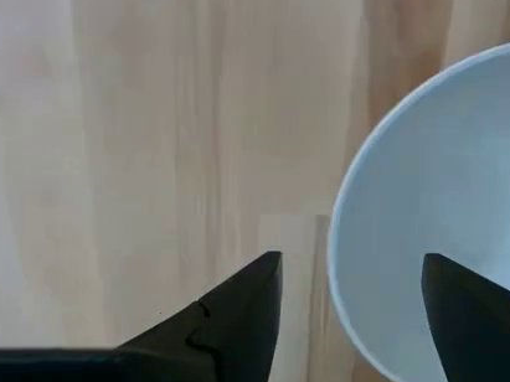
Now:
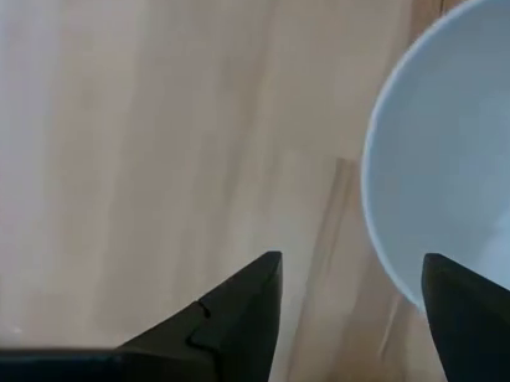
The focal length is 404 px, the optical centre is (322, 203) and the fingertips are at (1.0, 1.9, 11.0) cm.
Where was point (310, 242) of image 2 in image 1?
[304, 316]
